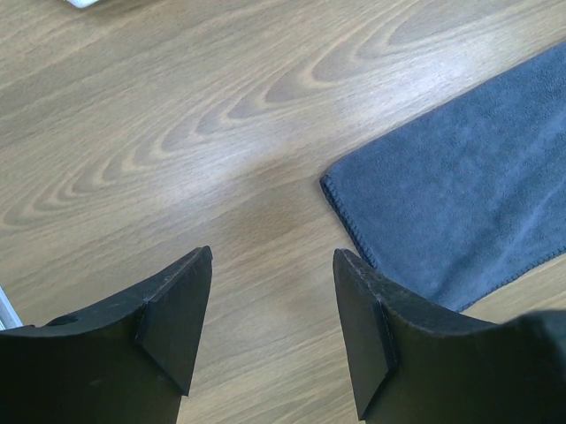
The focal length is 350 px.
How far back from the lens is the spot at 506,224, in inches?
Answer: I'd say 9.8in.
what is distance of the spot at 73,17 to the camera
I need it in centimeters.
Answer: Approximately 22.0cm.
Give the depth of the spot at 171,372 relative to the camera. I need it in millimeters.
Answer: 98mm.
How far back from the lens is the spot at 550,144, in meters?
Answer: It's roughly 0.246m from the lens.
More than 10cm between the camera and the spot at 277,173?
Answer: Yes.
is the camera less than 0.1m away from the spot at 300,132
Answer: No.
